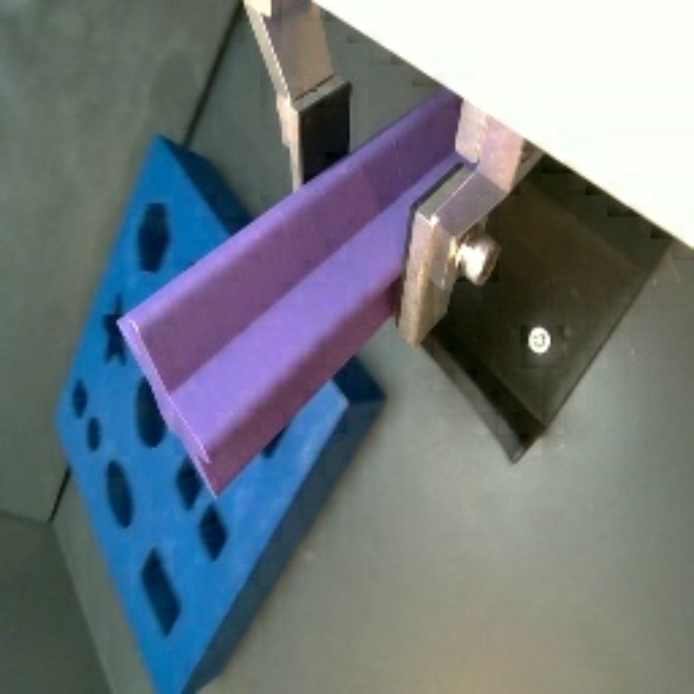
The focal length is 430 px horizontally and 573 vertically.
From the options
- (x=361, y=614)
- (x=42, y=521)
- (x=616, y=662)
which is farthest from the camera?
(x=42, y=521)

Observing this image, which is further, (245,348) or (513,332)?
(513,332)

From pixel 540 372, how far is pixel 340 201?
0.460 feet

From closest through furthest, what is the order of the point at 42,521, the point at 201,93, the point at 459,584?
the point at 459,584 → the point at 201,93 → the point at 42,521

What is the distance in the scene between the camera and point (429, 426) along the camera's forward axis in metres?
0.253

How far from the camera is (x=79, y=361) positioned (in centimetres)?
37.3

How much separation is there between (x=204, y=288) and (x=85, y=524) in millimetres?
447

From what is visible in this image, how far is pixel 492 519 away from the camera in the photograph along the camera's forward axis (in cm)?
23.3

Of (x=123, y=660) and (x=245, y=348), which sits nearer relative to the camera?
(x=245, y=348)

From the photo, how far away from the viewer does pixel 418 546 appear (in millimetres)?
255

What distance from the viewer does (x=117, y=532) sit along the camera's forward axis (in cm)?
33.5

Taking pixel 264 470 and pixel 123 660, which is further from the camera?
pixel 123 660

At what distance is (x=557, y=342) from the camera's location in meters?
0.211

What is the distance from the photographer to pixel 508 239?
8.86 inches

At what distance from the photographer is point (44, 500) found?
1.562 ft

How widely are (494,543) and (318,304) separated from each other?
0.170 m

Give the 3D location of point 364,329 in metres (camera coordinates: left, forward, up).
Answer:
(-0.008, 0.127, 0.005)

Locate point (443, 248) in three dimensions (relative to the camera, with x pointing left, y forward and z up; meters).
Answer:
(-0.026, 0.107, 0.019)

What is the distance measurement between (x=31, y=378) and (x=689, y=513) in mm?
523

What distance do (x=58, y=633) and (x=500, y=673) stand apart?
0.432 metres

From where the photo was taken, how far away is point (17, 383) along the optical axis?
0.422 meters

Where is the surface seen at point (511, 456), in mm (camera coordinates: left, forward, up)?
(-65, 159, -30)
